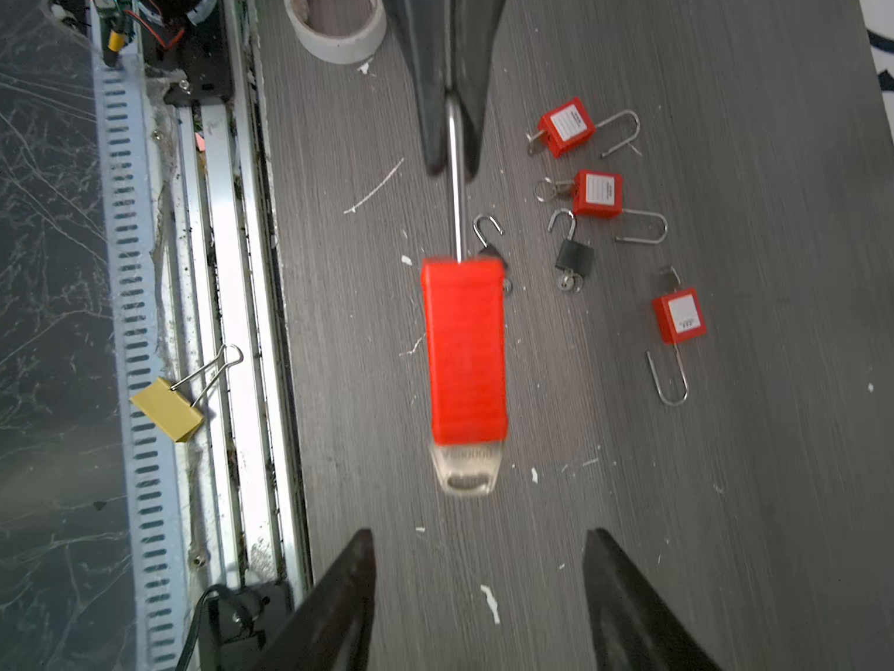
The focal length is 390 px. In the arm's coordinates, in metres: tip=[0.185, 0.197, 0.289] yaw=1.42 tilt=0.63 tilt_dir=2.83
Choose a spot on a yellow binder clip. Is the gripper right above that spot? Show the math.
Yellow binder clip: at (160, 401)
Where the gripper would land: (444, 427)
Offset right in the image ≈ -0.237 m
Offset up in the image ≈ 0.026 m
Image right, in the arm's axes = (cos(yaw), sin(yaw)) = (cos(1.42), sin(1.42)) = (0.150, 0.989)
Image up, in the arm's axes = (-sin(yaw), cos(yaw)) = (-0.989, 0.150)
Move = offset right × image right + offset up × image up = -0.237 × (0.150, 0.989) + 0.026 × (-0.989, 0.150) = (-0.061, -0.230) m
New position = tip + move = (0.185, 0.197) + (-0.061, -0.230) = (0.124, -0.033) m
Distance to move = √((-0.061)² + (-0.230)²) = 0.238 m
Lined up (within 0.02 m)? 0.238 ≥ 0.02, so no
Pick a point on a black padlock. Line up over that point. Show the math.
Black padlock: at (577, 254)
Where the gripper would land: (444, 427)
Offset right in the image ≈ 0.130 m
Offset up in the image ≈ 0.157 m
Image right, in the arm's axes = (cos(yaw), sin(yaw)) = (cos(1.42), sin(1.42)) = (0.150, 0.989)
Image up, in the arm's axes = (-sin(yaw), cos(yaw)) = (-0.989, 0.150)
Move = offset right × image right + offset up × image up = 0.130 × (0.150, 0.989) + 0.157 × (-0.989, 0.150) = (-0.136, 0.152) m
New position = tip + move = (0.185, 0.197) + (-0.136, 0.152) = (0.049, 0.349) m
Distance to move = √((-0.136)² + 0.152²) = 0.204 m
Lined up already (within 0.02 m)? 0.204 ≥ 0.02, so no
